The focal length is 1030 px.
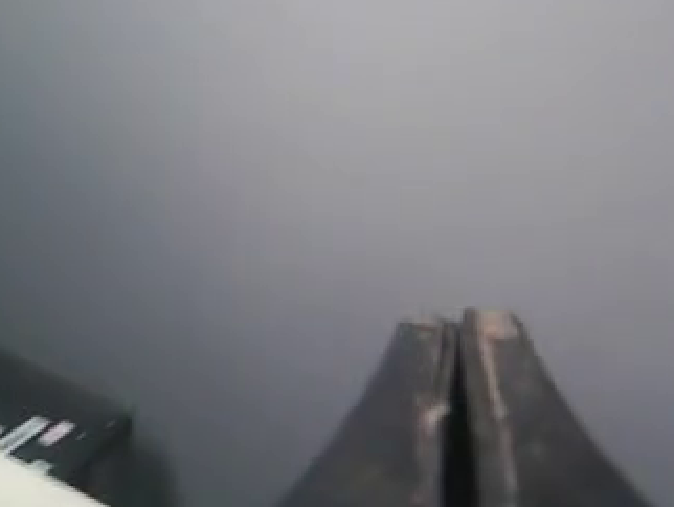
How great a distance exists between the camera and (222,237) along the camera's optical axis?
40.38 inches

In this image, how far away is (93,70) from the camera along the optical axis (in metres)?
1.04

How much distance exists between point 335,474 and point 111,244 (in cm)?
103.9

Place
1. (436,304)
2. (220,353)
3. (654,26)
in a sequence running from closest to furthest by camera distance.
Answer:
1. (654,26)
2. (436,304)
3. (220,353)

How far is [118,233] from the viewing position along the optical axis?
1091 millimetres

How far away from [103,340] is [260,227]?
0.820ft

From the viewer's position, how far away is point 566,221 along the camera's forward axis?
0.85m

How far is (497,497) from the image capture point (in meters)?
0.08

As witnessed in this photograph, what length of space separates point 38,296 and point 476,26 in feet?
1.95

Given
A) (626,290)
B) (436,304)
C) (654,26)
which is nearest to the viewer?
(654,26)

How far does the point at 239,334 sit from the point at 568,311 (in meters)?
0.34

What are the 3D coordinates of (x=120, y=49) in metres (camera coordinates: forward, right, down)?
(1.020, -0.209, -0.199)

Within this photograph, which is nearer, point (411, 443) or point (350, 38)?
point (411, 443)

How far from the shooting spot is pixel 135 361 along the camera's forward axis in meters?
1.13

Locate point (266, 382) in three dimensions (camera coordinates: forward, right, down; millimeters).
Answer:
(1051, -66, 123)

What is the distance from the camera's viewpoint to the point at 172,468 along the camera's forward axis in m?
1.15

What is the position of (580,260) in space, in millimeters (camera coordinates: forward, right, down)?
(852, 202, 8)

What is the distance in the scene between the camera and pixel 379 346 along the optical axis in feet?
3.20

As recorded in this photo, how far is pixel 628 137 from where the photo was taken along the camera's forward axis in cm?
79.9

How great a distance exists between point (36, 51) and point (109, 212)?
17.9 cm

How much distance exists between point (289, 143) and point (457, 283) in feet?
0.66

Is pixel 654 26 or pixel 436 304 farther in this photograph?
pixel 436 304

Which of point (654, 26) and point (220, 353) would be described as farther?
point (220, 353)
